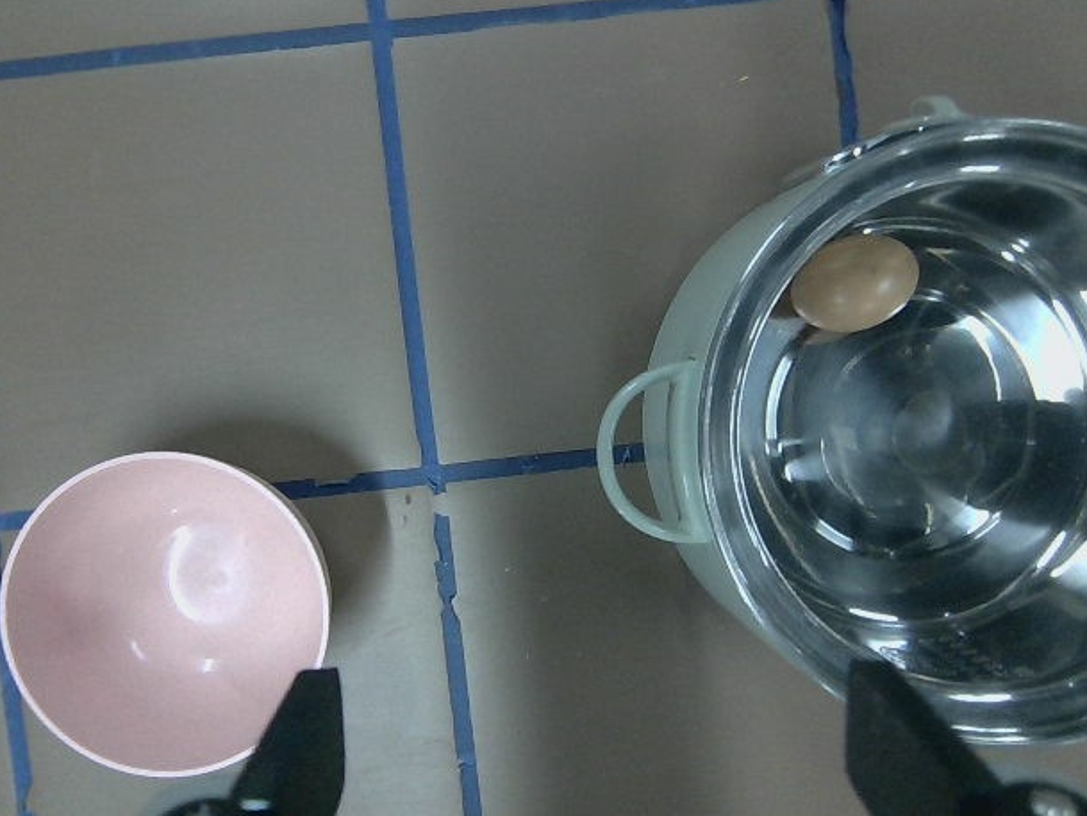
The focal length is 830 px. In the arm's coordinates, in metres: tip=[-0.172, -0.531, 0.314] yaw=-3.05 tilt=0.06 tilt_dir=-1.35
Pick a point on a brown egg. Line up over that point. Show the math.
Brown egg: at (859, 281)
Going straight down, the gripper lands at: (550, 466)
Offset right in the image ≈ 0.143 m
Offset up in the image ≈ 0.097 m
Image right, in the arm's axes = (cos(yaw), sin(yaw)) = (cos(-3.05), sin(-3.05)) = (-0.996, -0.091)
Image up, in the arm's axes = (-sin(yaw), cos(yaw)) = (0.091, -0.996)
Move = offset right · image right + offset up · image up = 0.143 · (-0.996, -0.091) + 0.097 · (0.091, -0.996) = (-0.134, -0.110) m
Target = tip + move = (-0.172, -0.531) + (-0.134, -0.110) = (-0.306, -0.641) m
Length of the move = √((-0.134)² + (-0.110)²) = 0.173 m
Lined up before the move (within 0.02 m)? 0.173 ≥ 0.02, so no
